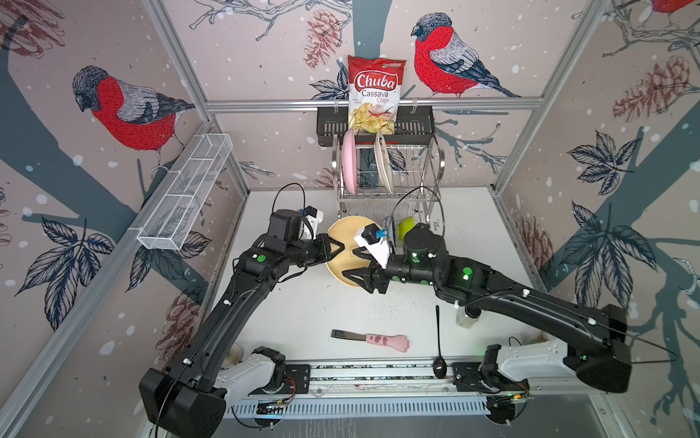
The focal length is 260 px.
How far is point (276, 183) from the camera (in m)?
1.253
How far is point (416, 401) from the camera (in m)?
0.715
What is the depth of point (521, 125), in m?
1.036
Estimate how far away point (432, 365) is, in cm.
77.7
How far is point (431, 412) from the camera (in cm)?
70.1
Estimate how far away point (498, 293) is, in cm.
44.5
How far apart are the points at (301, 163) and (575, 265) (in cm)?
106.8
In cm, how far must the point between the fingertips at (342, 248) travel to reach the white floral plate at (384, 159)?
34.1
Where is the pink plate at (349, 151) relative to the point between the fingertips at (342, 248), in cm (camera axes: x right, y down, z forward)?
1.8, -26.1, -1.8
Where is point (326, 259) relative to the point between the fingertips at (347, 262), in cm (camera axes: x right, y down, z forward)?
-5.1, -0.9, 0.0
